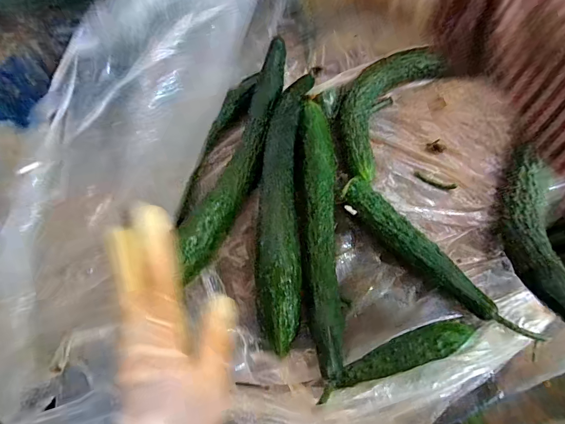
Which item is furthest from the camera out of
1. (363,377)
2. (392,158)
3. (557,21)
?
(392,158)

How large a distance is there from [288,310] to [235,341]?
53mm

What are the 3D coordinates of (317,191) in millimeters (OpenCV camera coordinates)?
(34, -20, 351)

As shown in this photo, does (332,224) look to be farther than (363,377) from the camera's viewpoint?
Yes

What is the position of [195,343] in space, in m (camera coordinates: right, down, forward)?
(-0.054, 0.082, 0.227)

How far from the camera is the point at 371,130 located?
411mm

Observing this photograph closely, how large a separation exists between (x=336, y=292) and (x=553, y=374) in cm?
20.0

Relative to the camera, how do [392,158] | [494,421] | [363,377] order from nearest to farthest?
[363,377]
[392,158]
[494,421]

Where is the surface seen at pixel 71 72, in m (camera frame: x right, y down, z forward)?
(-0.115, -0.076, 0.199)

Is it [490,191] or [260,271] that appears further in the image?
[490,191]

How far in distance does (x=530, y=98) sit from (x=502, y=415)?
16.90 inches

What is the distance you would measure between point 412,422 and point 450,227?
18.4 centimetres

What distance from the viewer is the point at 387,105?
42.3 centimetres

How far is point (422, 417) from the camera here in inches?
11.59

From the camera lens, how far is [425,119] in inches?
16.40

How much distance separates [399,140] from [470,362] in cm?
23.2

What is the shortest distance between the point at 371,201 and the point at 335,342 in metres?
0.135

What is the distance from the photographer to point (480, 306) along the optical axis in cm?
31.7

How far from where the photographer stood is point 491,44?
173mm

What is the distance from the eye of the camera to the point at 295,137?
0.372 meters

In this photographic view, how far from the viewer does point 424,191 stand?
15.05 inches

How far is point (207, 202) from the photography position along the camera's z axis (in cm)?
34.4

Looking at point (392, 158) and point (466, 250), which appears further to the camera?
point (392, 158)
